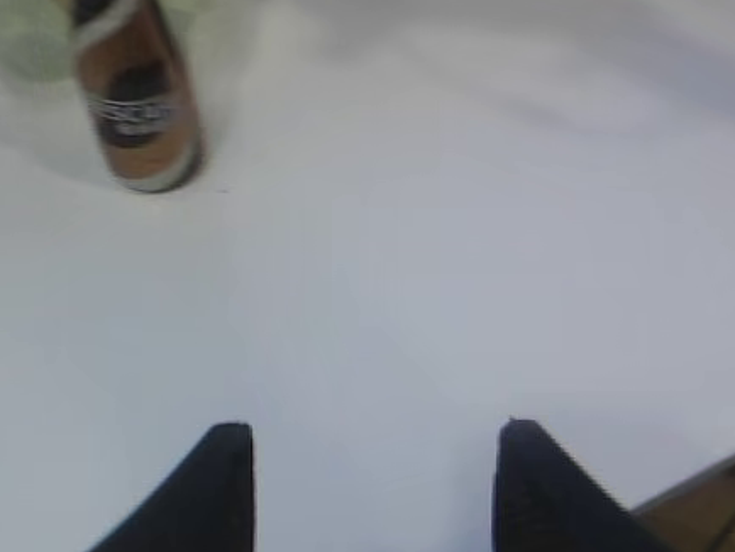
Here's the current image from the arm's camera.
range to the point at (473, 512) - 14.3 in
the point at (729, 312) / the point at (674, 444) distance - 3.4 in
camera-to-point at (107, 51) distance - 15.8 in
